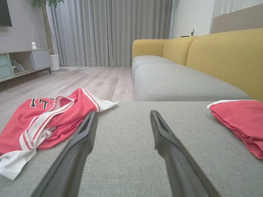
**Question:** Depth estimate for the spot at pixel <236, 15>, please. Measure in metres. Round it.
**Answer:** 1.3

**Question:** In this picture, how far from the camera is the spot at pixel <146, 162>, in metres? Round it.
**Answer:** 0.2

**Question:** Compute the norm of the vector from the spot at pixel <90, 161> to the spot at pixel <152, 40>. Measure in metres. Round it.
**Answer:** 2.9

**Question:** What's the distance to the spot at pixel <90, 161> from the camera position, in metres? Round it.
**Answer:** 0.2

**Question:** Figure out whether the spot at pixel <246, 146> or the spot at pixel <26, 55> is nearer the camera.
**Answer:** spot at pixel <246, 146>

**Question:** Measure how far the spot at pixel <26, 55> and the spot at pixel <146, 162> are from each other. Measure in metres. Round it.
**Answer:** 2.7

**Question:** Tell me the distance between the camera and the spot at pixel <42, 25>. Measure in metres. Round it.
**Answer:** 2.9

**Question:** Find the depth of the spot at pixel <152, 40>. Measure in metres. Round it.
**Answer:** 2.8

